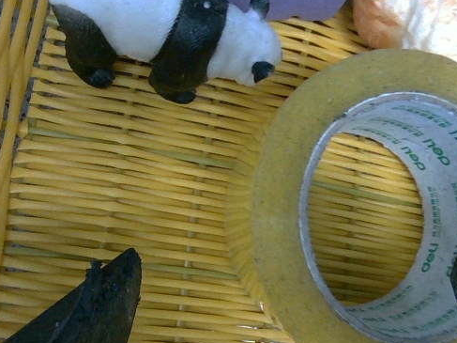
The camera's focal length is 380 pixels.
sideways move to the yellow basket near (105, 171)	6.9 centimetres left
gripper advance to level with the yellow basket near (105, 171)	5.0 centimetres
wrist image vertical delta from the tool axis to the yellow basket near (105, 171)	0.3 centimetres up
